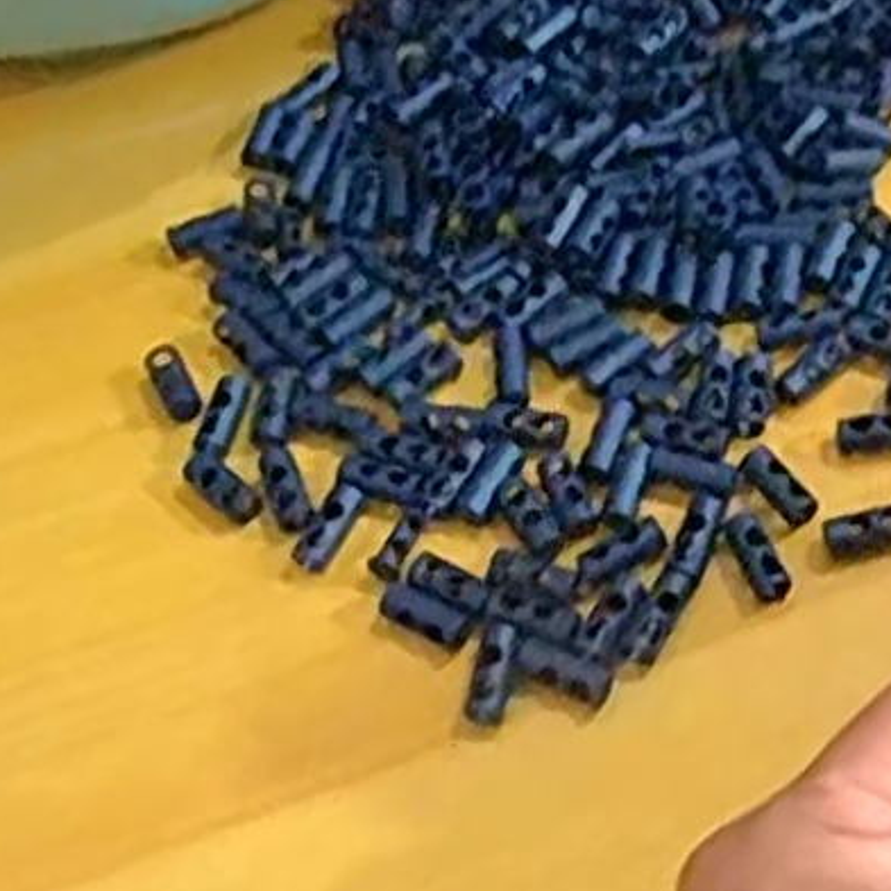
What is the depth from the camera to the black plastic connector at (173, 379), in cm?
34.2
